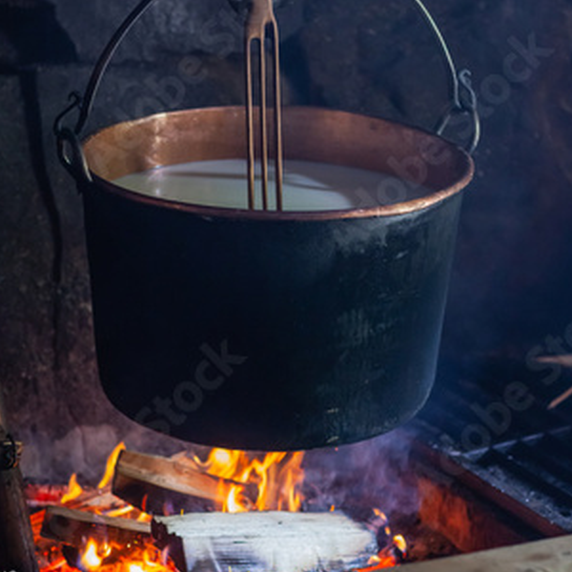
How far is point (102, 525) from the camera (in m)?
3.189
